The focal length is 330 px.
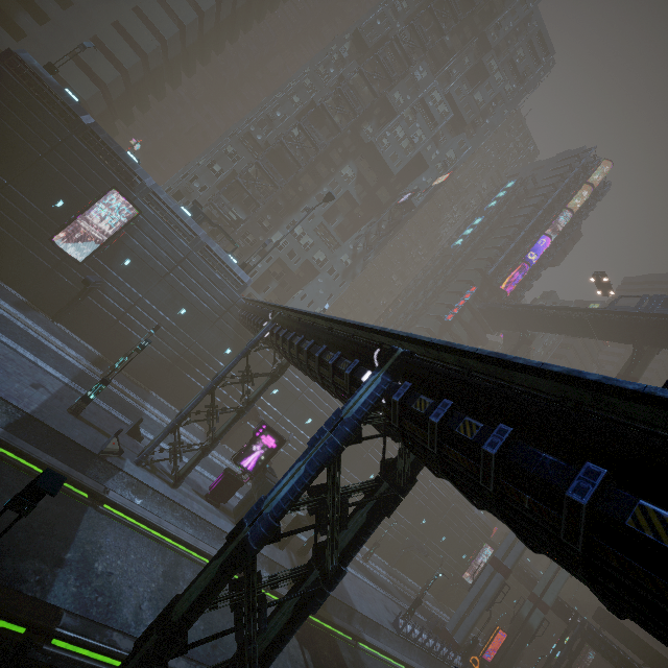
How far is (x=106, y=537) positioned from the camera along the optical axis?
1480cm

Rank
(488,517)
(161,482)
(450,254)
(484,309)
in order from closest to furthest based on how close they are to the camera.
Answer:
(161,482), (484,309), (450,254), (488,517)

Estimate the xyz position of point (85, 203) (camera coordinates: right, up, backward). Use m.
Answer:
(-20.23, 10.64, -27.14)

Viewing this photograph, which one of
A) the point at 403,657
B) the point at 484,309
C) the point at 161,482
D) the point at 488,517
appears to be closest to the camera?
the point at 161,482

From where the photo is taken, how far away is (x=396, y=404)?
777 cm

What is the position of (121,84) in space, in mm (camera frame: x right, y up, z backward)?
(-25219, 29680, -39656)

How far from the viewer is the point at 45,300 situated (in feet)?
89.0

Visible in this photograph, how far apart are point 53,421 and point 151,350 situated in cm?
1437

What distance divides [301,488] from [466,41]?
2930 inches

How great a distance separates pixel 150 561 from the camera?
15.6 metres

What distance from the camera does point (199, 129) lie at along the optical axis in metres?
68.9

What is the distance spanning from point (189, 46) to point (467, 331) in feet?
199

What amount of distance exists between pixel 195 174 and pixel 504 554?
57.8 m

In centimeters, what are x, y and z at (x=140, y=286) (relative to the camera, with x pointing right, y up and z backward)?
(-1719, 422, -2966)

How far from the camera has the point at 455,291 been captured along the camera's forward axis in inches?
2383

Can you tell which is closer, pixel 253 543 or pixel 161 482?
pixel 253 543

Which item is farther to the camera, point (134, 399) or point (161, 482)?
point (134, 399)

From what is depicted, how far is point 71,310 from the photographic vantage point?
27531 millimetres

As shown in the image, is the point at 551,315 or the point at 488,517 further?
the point at 488,517

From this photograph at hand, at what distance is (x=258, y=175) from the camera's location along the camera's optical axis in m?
44.2

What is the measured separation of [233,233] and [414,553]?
5078 cm

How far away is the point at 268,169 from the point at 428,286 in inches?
1413

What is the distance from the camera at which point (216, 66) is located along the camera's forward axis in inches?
2657
